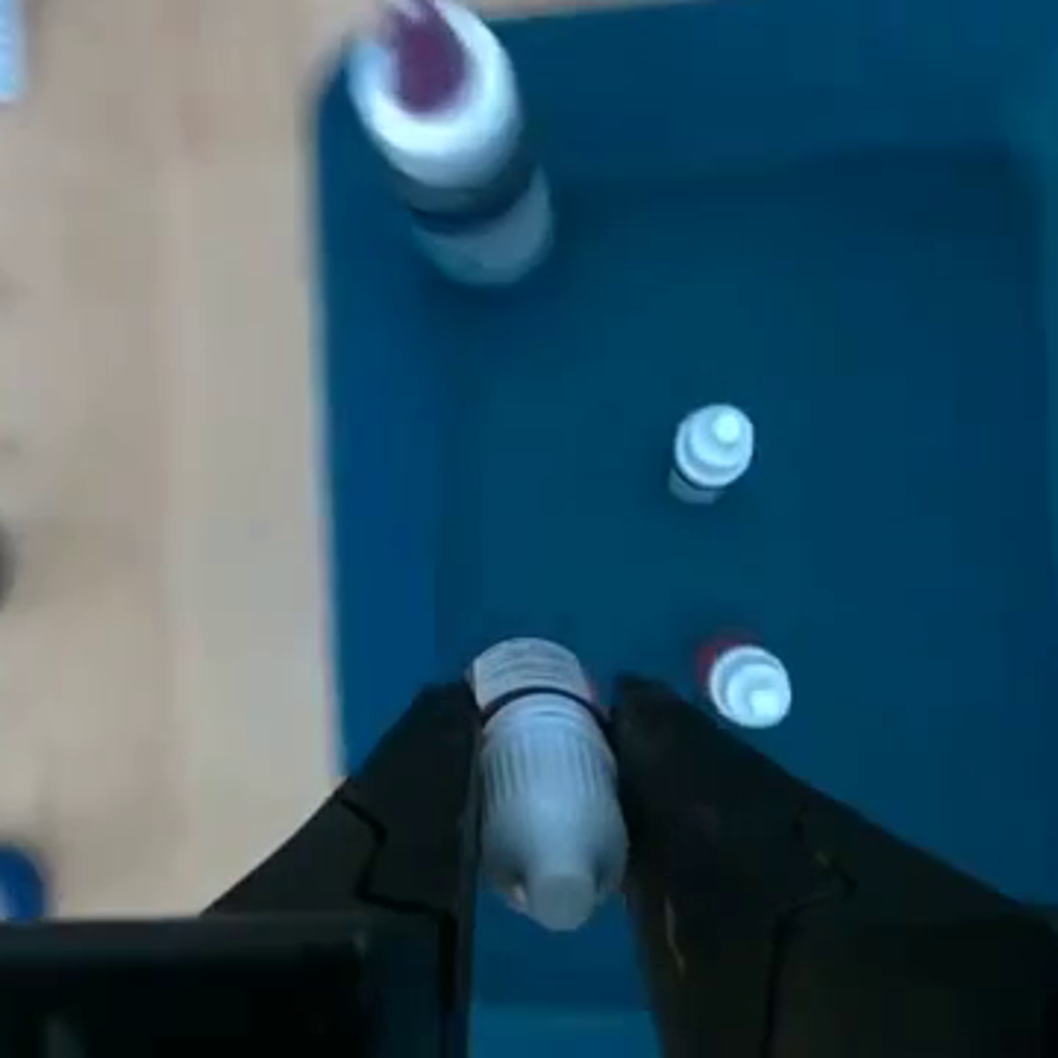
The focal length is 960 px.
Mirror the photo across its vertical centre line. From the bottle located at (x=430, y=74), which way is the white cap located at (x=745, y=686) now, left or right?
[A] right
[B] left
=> B
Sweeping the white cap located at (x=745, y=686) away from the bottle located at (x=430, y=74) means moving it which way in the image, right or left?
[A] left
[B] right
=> B
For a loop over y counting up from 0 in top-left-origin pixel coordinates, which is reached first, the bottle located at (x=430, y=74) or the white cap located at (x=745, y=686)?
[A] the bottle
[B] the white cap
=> A
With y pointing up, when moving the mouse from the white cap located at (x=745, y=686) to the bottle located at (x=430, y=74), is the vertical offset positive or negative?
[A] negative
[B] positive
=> B
